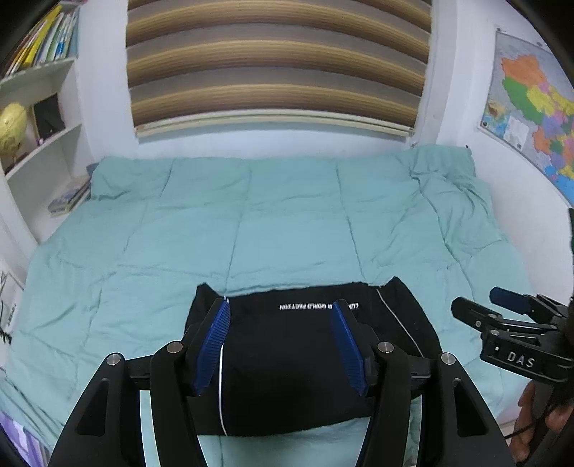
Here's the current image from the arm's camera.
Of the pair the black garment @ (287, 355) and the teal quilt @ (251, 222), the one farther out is the teal quilt.
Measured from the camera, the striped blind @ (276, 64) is 0.670 m away.
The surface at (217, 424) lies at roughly 0.285 m from the camera.
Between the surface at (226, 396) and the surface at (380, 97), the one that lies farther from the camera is the surface at (380, 97).
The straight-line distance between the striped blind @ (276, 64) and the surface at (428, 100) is 0.769 m.
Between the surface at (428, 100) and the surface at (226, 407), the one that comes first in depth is the surface at (226, 407).
